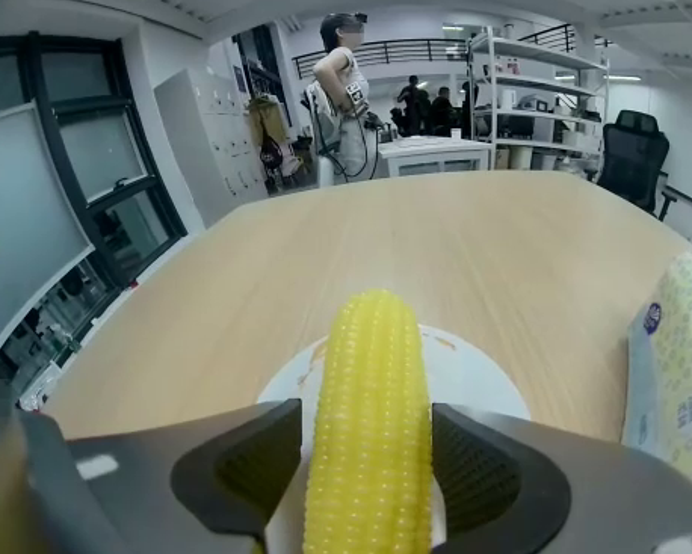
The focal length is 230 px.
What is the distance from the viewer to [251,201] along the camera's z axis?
2355mm

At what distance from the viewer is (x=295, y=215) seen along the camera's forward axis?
45.7 centimetres

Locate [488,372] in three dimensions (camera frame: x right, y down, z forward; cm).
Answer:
(8.2, 5.5, 10.9)

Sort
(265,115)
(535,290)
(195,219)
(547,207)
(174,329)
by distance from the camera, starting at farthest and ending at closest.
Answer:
1. (265,115)
2. (195,219)
3. (547,207)
4. (174,329)
5. (535,290)

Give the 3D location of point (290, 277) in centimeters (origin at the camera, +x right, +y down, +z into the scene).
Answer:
(-6.4, 0.0, 26.1)

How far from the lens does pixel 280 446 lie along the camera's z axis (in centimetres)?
7.2

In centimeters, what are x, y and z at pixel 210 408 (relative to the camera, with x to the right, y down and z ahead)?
(-10.1, 9.3, 14.0)

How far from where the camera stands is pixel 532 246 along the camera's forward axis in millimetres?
211

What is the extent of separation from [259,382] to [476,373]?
0.478 ft

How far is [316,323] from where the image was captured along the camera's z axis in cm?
19.0

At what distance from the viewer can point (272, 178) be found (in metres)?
3.185

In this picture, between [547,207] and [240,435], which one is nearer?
[240,435]

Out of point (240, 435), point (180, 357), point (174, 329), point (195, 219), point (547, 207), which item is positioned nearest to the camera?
point (240, 435)

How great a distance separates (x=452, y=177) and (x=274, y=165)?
3246 millimetres

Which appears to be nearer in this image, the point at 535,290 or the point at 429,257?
the point at 535,290

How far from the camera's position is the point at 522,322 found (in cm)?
14.0

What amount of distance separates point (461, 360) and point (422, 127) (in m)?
4.199

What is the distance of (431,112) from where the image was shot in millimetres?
3054

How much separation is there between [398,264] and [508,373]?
150 millimetres

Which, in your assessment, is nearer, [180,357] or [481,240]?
[180,357]

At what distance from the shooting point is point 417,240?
10.65 inches

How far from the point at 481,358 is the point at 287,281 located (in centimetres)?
20.7

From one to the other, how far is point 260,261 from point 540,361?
0.327 meters
